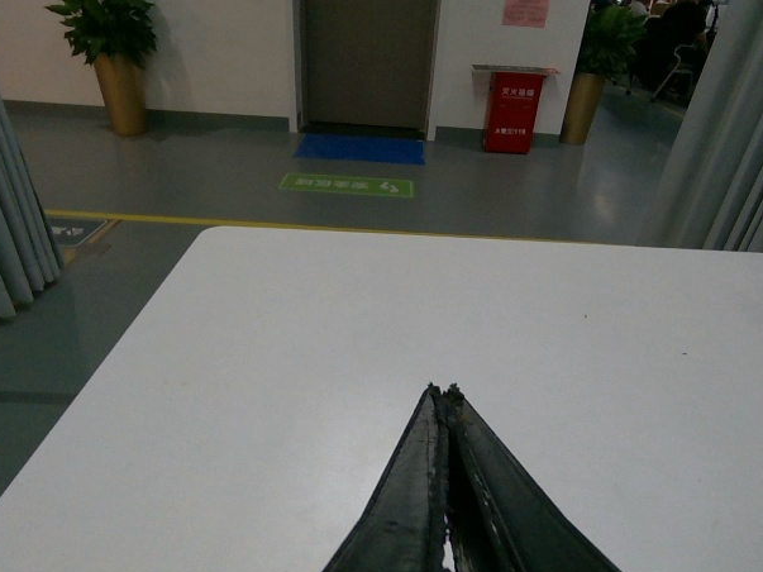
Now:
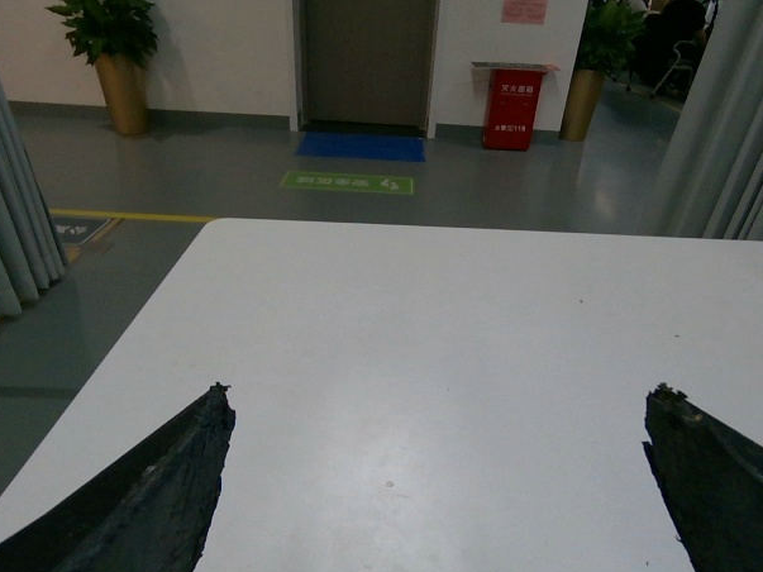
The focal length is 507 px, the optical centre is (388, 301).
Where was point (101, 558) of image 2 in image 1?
on the gripper
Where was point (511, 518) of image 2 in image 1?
hidden
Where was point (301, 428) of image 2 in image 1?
[297, 452]
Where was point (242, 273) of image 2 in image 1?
[237, 285]
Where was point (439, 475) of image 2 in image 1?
hidden
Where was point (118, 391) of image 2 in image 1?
[107, 411]
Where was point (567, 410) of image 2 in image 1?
[571, 433]
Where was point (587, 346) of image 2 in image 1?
[591, 364]
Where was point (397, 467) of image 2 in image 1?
hidden
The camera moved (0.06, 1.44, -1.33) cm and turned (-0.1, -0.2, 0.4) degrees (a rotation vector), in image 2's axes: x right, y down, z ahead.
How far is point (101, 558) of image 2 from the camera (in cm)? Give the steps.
Same point in image 1: it moves with the camera, so can't triangulate
Depth: about 6.1 cm
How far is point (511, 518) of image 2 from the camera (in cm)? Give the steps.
Same point in image 1: hidden, so can't triangulate
Depth: about 32.0 cm
